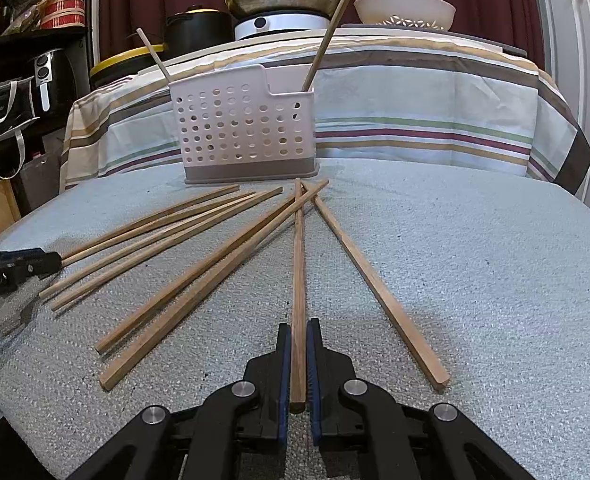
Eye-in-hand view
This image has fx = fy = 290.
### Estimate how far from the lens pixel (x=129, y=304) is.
15.7 cm.

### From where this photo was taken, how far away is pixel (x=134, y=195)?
36.2 cm.

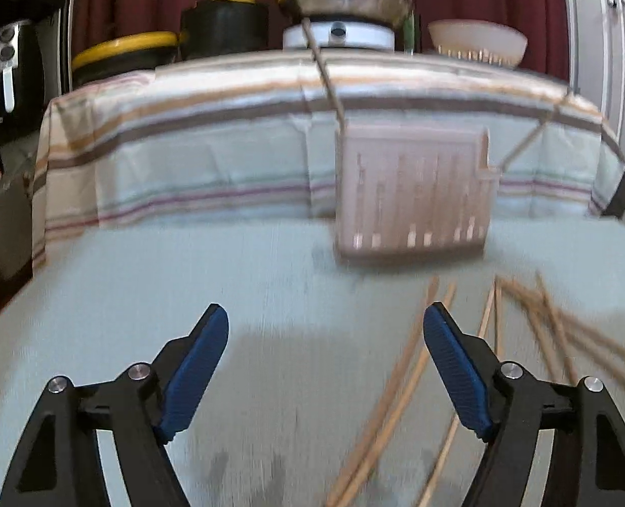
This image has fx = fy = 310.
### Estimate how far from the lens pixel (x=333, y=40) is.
48.1 cm.

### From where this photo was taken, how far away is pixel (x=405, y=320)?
25.6 cm.

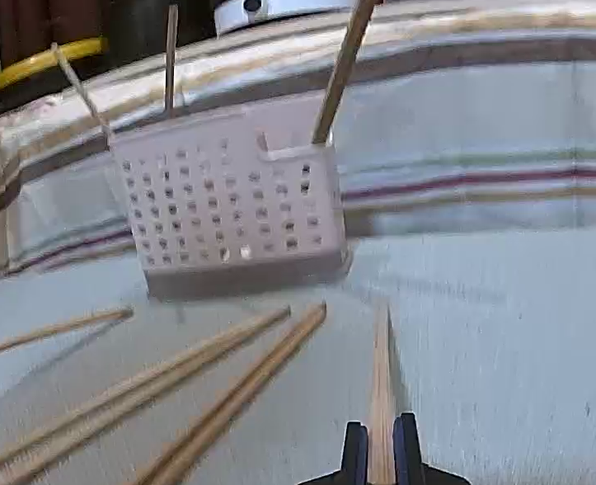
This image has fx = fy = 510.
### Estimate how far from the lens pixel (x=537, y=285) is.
31.3 cm.

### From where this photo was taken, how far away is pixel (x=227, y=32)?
72.3 cm.

